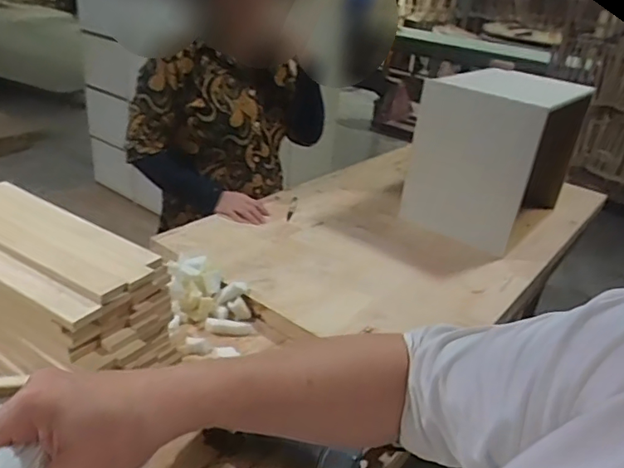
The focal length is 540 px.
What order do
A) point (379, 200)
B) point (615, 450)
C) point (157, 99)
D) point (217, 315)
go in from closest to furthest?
point (615, 450)
point (217, 315)
point (157, 99)
point (379, 200)

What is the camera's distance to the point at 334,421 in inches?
14.87

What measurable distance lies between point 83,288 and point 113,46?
2122 mm

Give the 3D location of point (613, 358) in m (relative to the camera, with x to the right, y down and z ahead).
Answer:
(0.145, 0.060, 0.255)

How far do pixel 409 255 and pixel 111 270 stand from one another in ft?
2.21

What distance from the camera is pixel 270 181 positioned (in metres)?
1.33

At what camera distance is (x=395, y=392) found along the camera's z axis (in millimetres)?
390

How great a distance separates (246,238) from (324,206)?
0.27 meters

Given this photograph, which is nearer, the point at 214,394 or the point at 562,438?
the point at 562,438

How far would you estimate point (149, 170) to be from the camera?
4.027 ft

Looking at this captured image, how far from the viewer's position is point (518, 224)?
1349 mm

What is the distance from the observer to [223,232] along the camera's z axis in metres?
1.15

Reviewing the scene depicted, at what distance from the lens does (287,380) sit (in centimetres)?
36.3

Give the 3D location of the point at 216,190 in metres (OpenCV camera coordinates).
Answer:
(-0.224, -0.102, 1.260)

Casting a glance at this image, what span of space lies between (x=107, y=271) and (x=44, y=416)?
41.6 cm

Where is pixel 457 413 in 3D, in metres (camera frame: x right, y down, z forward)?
(0.092, 0.114, 0.338)

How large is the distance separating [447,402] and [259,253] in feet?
2.53

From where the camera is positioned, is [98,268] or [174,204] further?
[174,204]

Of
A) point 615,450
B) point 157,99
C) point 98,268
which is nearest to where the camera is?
point 615,450

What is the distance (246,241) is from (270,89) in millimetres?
401

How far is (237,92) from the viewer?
48.13 inches

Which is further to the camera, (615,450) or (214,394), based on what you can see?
(214,394)

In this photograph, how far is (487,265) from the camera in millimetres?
1140
